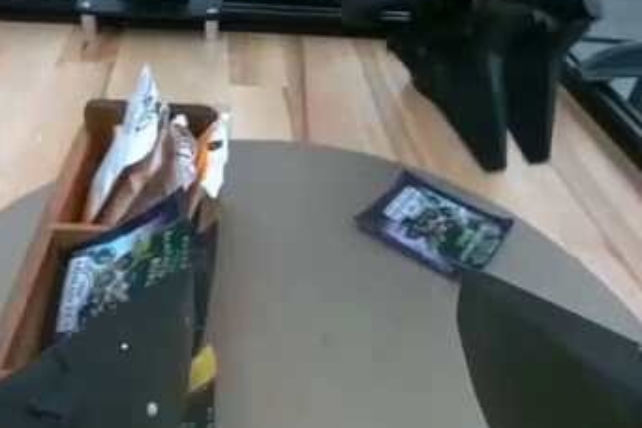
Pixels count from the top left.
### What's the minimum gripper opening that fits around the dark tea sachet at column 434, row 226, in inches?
Roughly 3.0 inches.

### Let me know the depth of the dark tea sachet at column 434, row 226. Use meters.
Roughly 0.362 meters from the viewpoint.

